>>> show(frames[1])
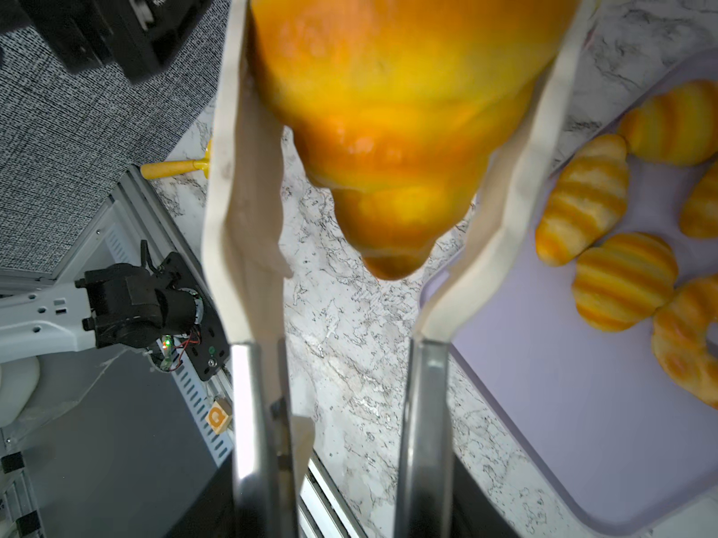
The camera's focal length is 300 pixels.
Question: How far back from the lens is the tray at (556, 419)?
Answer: 309mm.

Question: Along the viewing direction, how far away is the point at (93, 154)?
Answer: 506mm.

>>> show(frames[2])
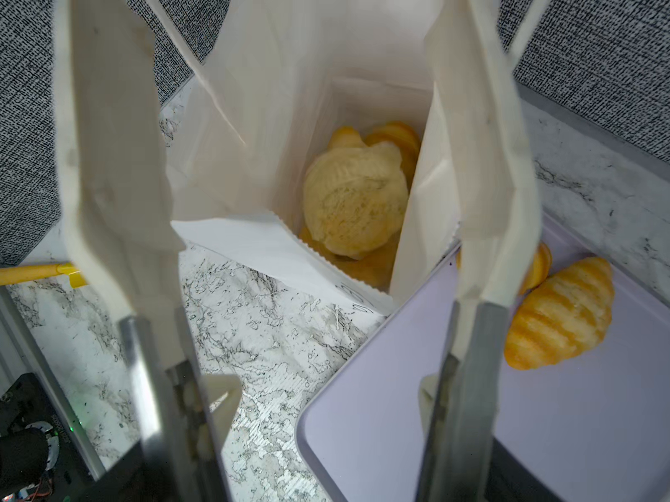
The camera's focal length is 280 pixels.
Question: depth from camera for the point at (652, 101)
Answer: 330mm.

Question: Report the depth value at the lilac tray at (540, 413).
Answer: 306mm.

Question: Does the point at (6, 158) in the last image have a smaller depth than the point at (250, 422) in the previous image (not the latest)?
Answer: No.

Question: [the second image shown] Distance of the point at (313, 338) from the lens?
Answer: 354mm.

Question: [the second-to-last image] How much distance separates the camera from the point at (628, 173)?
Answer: 292mm.

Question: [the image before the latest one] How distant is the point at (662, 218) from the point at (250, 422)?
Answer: 402mm.

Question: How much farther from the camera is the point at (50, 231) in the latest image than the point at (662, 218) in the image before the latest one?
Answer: 141mm.

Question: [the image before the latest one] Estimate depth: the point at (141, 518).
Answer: 446mm.

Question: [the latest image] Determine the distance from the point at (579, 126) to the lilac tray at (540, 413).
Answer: 329mm.

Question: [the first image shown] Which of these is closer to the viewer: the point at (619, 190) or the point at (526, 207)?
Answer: The point at (526, 207).

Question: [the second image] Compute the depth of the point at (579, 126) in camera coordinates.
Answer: 370mm.

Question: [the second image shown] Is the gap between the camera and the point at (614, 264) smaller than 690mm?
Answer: Yes.

